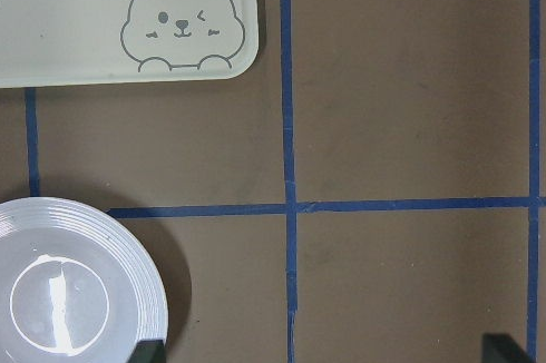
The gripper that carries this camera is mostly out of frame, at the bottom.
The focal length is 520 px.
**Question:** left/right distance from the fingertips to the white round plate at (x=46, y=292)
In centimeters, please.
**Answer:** 24.2 centimeters left

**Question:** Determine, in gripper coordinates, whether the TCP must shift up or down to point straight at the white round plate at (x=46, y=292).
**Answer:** down

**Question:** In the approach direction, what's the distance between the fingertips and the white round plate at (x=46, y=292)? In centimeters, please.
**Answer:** 33.2 centimeters

